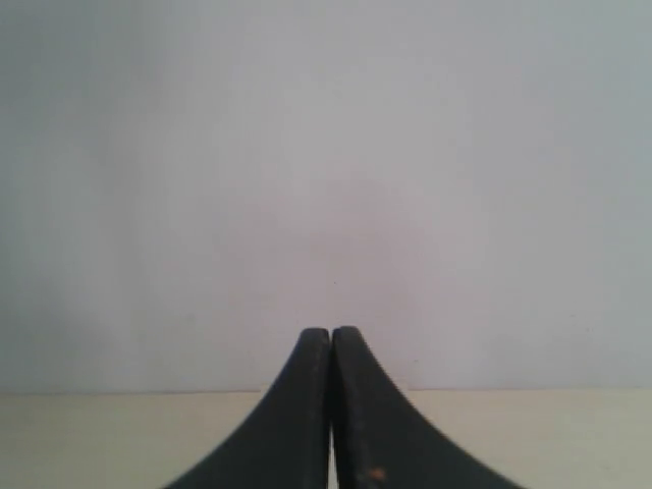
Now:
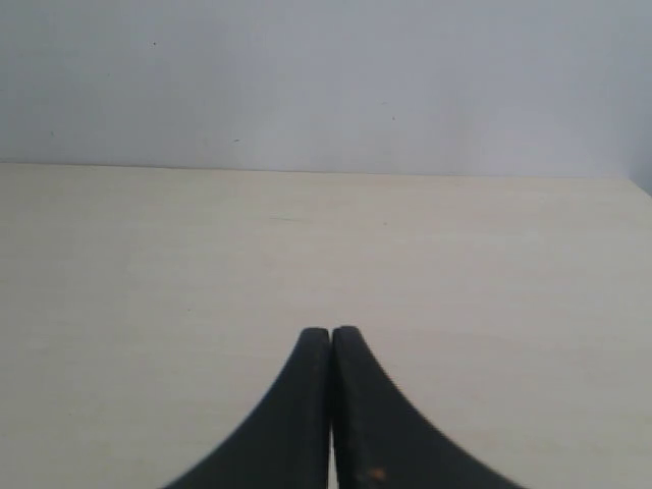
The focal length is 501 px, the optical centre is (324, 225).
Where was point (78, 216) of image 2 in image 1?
hidden
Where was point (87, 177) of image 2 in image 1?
hidden
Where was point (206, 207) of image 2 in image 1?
hidden
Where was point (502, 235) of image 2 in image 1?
out of view
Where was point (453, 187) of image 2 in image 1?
out of view
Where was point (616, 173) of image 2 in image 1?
out of view
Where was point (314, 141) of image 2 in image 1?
[497, 358]
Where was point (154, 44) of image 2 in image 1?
[335, 284]
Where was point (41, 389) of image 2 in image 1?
out of view
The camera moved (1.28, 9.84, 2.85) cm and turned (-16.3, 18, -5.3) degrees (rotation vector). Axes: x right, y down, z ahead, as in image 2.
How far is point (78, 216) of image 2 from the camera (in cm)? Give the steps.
Match in image 1: hidden, so can't triangulate
Estimated depth ≈ 57.0 cm
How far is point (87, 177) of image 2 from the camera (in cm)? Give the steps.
Match in image 1: hidden, so can't triangulate
Estimated depth ≈ 65.9 cm
